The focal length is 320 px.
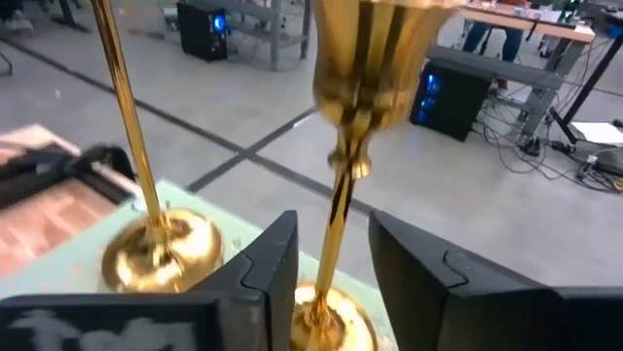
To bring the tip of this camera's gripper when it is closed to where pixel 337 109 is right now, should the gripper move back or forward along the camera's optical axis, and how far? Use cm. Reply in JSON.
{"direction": "back", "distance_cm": 3.2}

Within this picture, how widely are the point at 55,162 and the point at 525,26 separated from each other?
2.59m

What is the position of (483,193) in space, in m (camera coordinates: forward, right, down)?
(1.977, 1.080, 0.122)

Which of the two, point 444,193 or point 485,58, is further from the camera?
point 485,58

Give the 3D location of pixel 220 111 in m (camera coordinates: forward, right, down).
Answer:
(2.467, -0.704, -0.485)

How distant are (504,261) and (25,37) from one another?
4.64 m

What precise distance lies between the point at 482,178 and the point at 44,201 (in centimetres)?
225.1

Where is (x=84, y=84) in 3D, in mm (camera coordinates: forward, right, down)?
(2617, -1891, -746)

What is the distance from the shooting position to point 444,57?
2.43m

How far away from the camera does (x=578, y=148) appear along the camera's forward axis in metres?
2.42

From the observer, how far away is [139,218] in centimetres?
20.9

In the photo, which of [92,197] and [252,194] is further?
[252,194]

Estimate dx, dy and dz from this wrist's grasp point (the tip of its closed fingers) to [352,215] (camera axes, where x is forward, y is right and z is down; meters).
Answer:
(1.601, 0.215, 0.207)

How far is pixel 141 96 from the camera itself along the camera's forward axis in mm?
2535

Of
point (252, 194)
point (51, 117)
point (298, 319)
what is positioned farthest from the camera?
point (51, 117)

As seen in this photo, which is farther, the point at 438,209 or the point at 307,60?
the point at 307,60

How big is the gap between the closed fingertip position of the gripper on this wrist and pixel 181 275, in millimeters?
114

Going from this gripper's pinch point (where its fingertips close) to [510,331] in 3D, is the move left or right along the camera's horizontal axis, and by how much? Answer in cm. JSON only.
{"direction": "right", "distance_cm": 1.8}

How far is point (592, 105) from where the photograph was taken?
9.815 ft

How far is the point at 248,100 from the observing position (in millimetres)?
2647

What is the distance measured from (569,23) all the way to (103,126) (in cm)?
316.1

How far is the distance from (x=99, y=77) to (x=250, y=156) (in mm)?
1756

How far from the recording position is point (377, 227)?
99mm

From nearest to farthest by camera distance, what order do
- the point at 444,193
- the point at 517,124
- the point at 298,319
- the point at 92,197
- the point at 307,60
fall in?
1. the point at 298,319
2. the point at 92,197
3. the point at 444,193
4. the point at 517,124
5. the point at 307,60

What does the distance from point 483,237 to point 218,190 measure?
1452 millimetres

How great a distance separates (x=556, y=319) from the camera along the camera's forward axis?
0.124 ft

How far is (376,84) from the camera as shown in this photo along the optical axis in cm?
7.2
